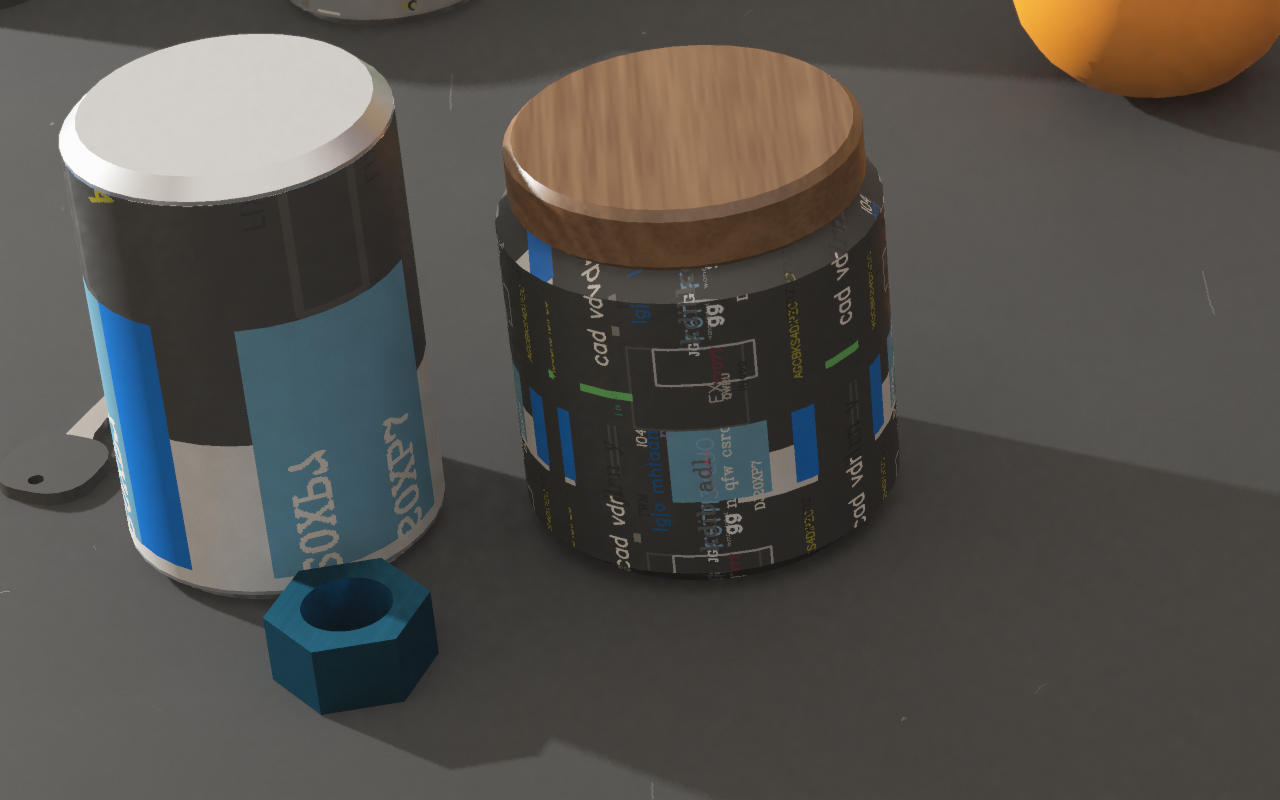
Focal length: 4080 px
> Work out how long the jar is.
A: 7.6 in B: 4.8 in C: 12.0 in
B
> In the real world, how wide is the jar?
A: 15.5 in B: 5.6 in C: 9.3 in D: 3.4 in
D
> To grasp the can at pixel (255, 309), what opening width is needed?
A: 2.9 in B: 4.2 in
A
